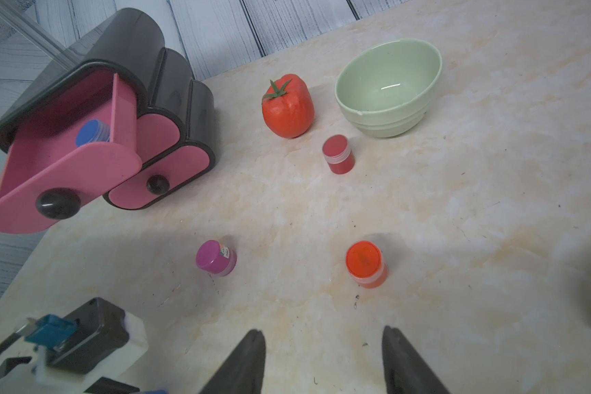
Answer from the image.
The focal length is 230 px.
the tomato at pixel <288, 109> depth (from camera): 29.9 cm.
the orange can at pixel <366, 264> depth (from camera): 19.0 cm.
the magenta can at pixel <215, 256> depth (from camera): 25.4 cm.
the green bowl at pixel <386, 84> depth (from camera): 29.6 cm.
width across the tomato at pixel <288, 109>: 6.7 cm.
